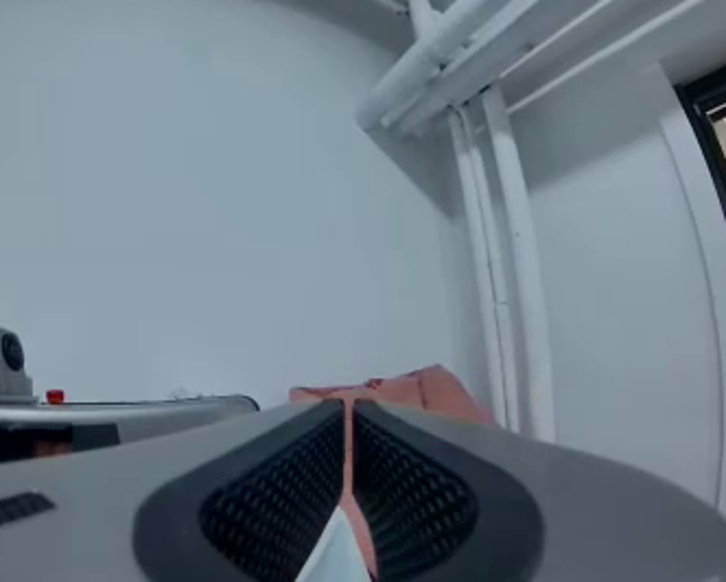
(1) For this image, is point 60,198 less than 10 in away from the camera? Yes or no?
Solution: no
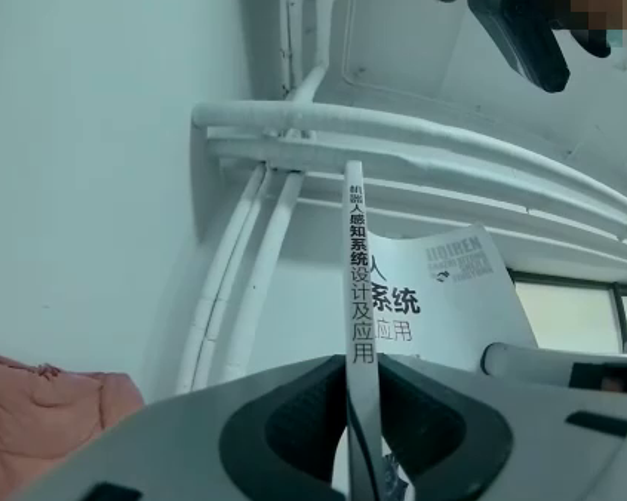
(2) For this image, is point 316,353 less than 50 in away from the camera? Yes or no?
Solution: yes
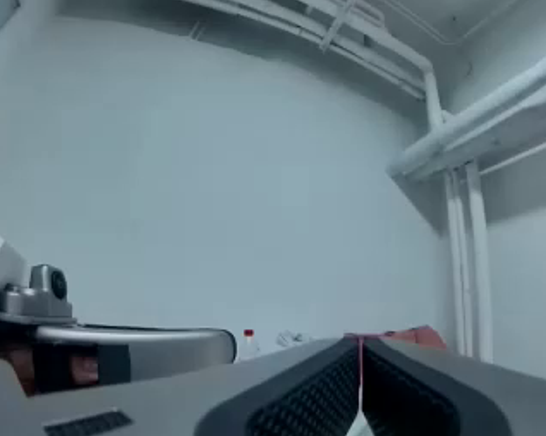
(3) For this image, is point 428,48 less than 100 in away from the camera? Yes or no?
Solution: yes
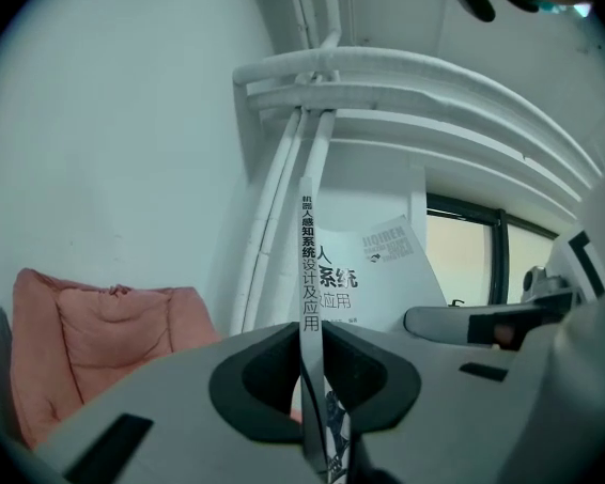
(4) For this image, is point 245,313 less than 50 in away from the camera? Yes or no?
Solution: yes
